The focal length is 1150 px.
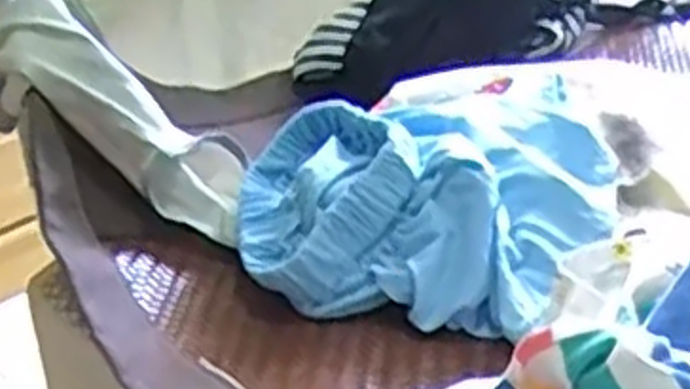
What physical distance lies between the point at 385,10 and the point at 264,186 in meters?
0.282

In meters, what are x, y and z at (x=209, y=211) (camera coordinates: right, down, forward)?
(-0.090, 0.011, 0.767)

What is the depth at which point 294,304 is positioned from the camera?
0.686m

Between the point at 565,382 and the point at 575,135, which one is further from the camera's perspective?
the point at 575,135

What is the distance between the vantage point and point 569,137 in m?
0.748

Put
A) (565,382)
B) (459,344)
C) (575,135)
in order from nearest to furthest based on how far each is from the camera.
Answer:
1. (565,382)
2. (459,344)
3. (575,135)

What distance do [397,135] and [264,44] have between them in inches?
12.78

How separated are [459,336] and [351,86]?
332 mm

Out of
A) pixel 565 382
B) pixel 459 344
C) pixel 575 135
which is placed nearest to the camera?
pixel 565 382

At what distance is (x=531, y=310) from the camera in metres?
0.655

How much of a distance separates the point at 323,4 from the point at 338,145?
33.2 cm

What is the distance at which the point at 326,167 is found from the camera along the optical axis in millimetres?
716

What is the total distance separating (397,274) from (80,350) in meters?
0.224

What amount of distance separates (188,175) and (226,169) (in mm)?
59

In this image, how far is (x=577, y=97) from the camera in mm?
818

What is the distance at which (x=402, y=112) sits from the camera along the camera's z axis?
0.824m

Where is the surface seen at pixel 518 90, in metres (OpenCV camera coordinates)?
(0.121, -0.073, 0.814)

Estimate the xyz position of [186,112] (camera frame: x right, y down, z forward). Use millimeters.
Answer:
(-132, -68, 959)

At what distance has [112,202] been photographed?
0.731 metres

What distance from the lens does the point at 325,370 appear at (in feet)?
2.131

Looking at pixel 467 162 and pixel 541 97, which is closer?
pixel 467 162

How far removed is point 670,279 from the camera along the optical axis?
626 millimetres
